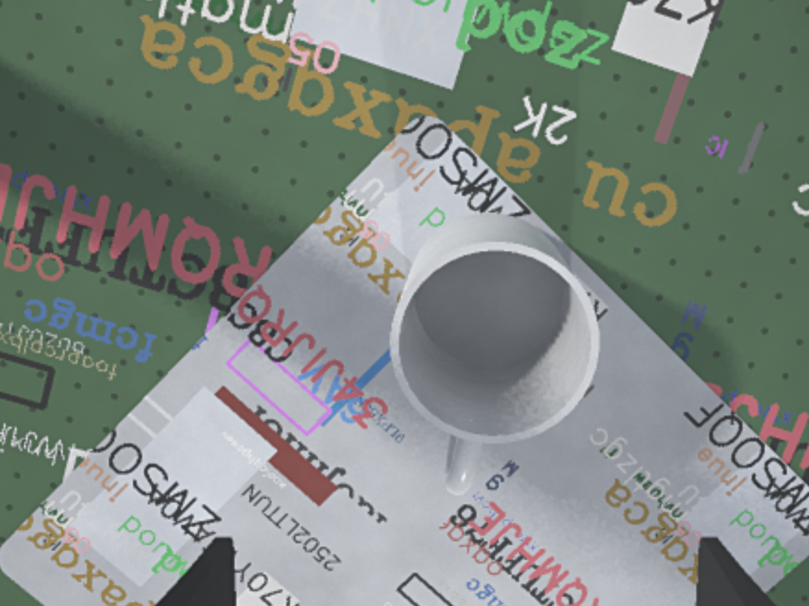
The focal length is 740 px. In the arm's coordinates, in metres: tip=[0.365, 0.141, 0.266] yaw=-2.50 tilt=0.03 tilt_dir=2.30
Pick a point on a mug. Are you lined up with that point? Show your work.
Mug: at (492, 337)
Going straight down, the gripper lands at: (467, 313)
Offset right in the image ~ 0.011 m
Offset up in the image ~ -0.012 m
Image right, in the arm's axes = (cos(yaw), sin(yaw)) = (cos(-2.50), sin(-2.50)) = (-0.801, -0.598)
Image up, in the arm's axes = (-sin(yaw), cos(yaw)) = (0.598, -0.801)
Move = offset right * image right + offset up * image up = 0.011 * (-0.801, -0.598) + (-0.012) * (0.598, -0.801) = (-0.016, 0.003) m
Goal = tip + move = (0.365, 0.141) + (-0.016, 0.003) = (0.349, 0.144) m
Distance to move = sqrt((-0.016)**2 + 0.003**2) = 0.016 m
Lined up (within 0.02 m)? 0.016 < 0.02, so yes
